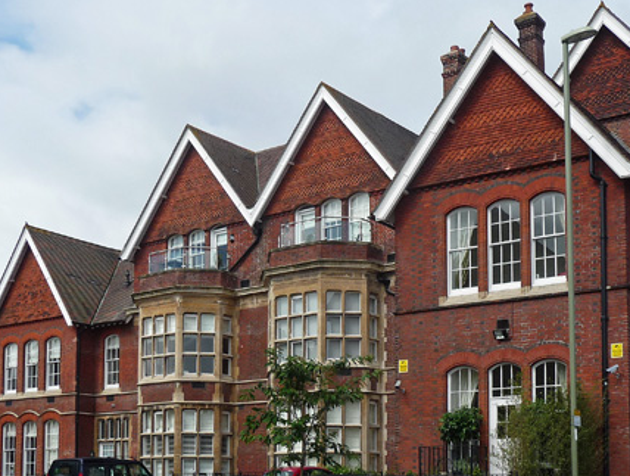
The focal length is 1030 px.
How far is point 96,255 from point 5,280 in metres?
3.95

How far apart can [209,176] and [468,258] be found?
51.0 feet

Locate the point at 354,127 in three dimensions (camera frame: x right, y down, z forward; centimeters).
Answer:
(127, -359, 3376)

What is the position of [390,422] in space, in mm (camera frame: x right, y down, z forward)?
(2269, 5507, 30654)

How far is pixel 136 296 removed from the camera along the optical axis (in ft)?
119

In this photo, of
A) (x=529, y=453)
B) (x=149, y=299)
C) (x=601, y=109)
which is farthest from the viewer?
(x=149, y=299)

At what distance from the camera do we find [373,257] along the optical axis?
3168 centimetres

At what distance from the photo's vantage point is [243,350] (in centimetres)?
3539

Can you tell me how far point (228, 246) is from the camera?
122ft

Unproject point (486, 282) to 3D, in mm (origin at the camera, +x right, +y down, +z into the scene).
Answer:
(4124, 1060, 24693)

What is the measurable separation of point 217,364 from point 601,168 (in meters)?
16.2

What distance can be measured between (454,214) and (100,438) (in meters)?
20.2

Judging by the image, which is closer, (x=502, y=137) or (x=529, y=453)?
(x=529, y=453)

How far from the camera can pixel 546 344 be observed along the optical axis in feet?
76.4

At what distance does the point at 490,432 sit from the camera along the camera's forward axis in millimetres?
23990

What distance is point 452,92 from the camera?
2589cm

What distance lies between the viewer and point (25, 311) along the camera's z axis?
42.6m

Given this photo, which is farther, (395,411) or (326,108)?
(326,108)

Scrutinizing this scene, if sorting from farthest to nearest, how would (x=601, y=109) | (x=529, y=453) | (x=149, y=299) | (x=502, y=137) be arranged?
(x=149, y=299)
(x=601, y=109)
(x=502, y=137)
(x=529, y=453)

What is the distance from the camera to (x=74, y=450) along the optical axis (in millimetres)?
39380

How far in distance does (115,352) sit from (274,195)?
32.0 ft

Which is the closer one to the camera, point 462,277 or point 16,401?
point 462,277

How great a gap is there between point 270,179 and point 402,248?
1013cm
